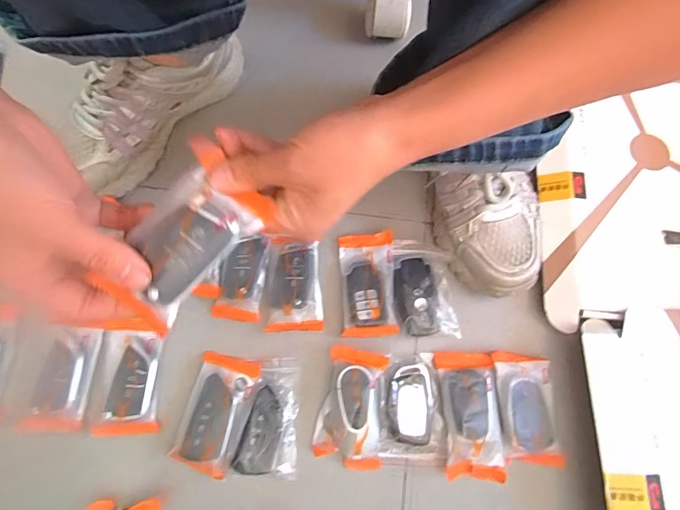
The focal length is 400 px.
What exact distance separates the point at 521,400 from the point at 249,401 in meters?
0.245

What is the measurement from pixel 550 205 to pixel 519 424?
8.40 inches

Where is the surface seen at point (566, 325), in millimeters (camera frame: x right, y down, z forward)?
(213, 66, 374)

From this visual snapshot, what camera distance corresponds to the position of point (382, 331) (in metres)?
0.375

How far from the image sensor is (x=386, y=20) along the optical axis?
1.440 feet

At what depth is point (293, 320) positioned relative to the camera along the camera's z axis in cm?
37.6

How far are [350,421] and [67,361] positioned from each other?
0.854 feet

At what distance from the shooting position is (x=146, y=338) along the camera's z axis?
371mm

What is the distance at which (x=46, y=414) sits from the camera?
346 mm

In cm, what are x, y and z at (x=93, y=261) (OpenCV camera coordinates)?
(-12.1, 0.3, 19.7)

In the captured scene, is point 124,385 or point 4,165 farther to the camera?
point 124,385

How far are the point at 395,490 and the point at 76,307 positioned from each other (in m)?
0.295

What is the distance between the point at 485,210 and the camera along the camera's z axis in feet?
1.170

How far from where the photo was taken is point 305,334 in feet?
1.263

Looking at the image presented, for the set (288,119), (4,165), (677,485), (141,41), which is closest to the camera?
(4,165)

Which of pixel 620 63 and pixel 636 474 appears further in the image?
pixel 636 474

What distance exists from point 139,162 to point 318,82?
0.236 meters

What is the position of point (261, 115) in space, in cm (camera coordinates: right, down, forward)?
(-9.4, -16.7, 48.0)

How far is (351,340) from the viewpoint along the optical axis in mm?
380

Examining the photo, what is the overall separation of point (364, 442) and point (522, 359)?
0.164m

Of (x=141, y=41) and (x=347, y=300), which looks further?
(x=347, y=300)

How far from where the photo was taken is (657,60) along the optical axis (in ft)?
0.577

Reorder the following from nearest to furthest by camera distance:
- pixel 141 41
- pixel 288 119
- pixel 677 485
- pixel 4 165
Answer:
pixel 4 165, pixel 141 41, pixel 677 485, pixel 288 119
